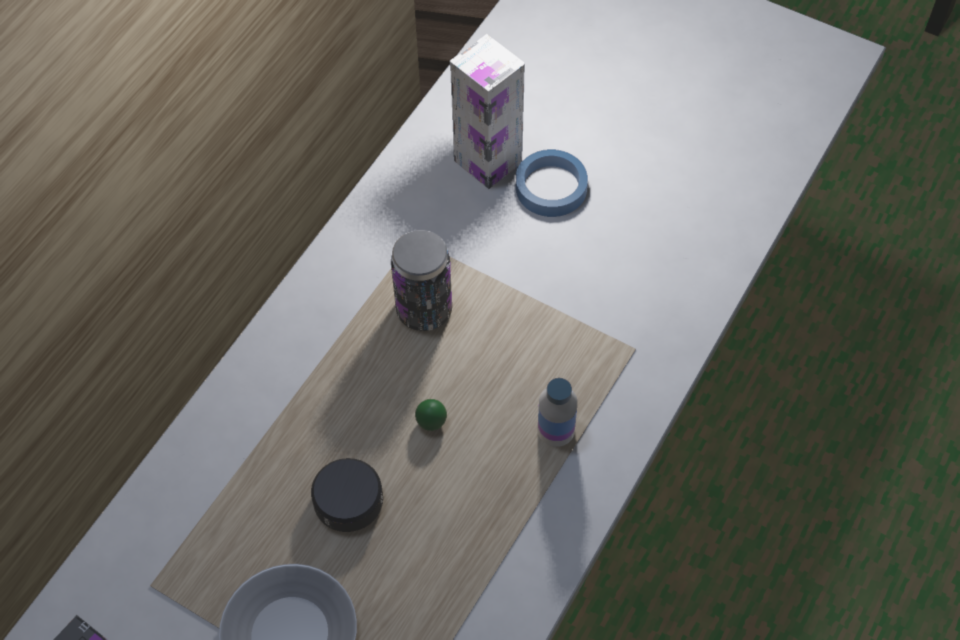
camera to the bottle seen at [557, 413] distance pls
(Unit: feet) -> 5.6 ft
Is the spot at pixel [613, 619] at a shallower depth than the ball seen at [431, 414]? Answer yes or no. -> no
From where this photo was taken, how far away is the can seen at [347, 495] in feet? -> 5.6 ft
